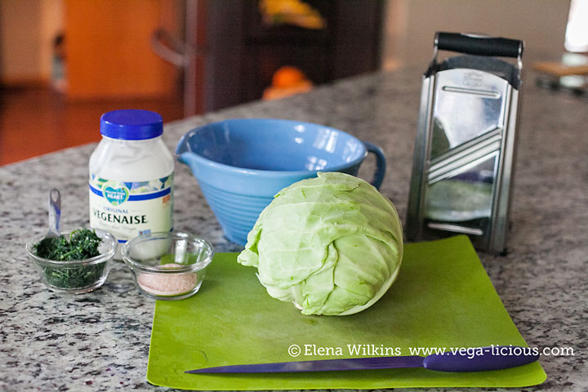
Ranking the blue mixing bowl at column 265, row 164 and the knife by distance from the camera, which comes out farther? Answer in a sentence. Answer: The blue mixing bowl is deeper.
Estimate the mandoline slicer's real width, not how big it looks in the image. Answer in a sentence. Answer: I'd put it at 4.1 inches.
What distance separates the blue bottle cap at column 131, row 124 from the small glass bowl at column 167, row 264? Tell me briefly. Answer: Approximately 5.7 inches.
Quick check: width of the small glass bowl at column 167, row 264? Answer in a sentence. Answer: It measures about 3.3 inches.
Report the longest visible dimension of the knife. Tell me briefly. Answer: Probably 11.9 inches.
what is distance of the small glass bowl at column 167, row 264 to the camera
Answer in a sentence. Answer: The small glass bowl at column 167, row 264 sits about 38.4 inches away.
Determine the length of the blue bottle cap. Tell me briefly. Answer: Best guess, 2.4 inches.
